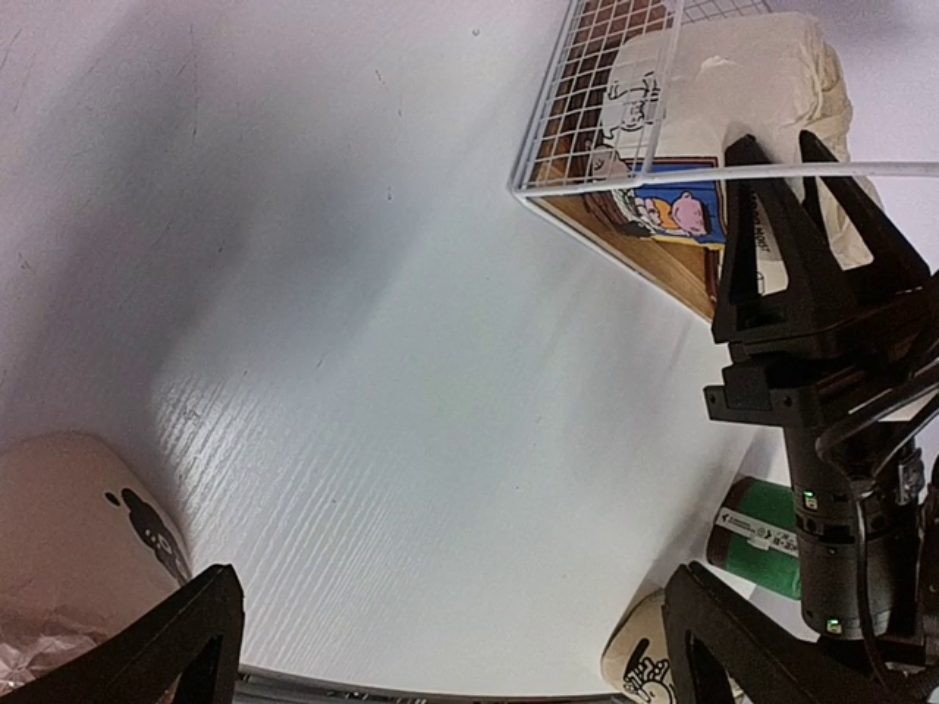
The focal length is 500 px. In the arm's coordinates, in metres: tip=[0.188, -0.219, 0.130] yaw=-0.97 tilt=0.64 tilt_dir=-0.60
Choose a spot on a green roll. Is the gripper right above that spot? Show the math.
Green roll: pixel (751, 543)
Where the gripper would land: (275, 413)
Offset right in the image ≈ 0.392 m
Offset up in the image ≈ -0.208 m
Image right, in the arm's axes = (cos(yaw), sin(yaw)) = (cos(-0.97), sin(-0.97)) = (0.565, -0.825)
Image up, in the arm's axes = (-sin(yaw), cos(yaw)) = (0.825, 0.565)
Move = offset right · image right + offset up · image up = 0.392 · (0.565, -0.825) + (-0.208) · (0.825, 0.565) = (0.050, -0.441) m
Goal = tip + move = (0.188, -0.219) + (0.050, -0.441) = (0.238, -0.660) m
Distance to move = √(0.050² + (-0.441)²) = 0.444 m
Lined up (within 0.02 m)? 0.444 ≥ 0.02, so no
